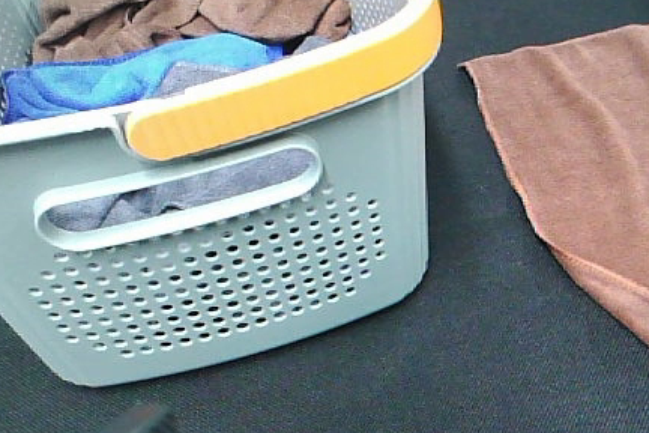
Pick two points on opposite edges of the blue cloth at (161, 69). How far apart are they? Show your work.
Real size ≈ 18.6 cm
Endpoints: (7, 96), (282, 48)
Apparent size = √((282 − 7)² + (96 − 48)²) = 279 px
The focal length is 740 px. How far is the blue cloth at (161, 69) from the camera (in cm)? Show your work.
Depth = focal length × real size ÷ apparent size = 740 × 18.6 ÷ 279 = 49.3 cm
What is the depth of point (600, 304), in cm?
44.2
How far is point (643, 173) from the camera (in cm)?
51.0
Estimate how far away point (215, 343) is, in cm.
41.0
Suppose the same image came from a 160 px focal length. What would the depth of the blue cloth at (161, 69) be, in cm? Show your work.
Depth = focal length × real size ÷ apparent size = 160 × 18.6 ÷ 279 = 10.7 cm
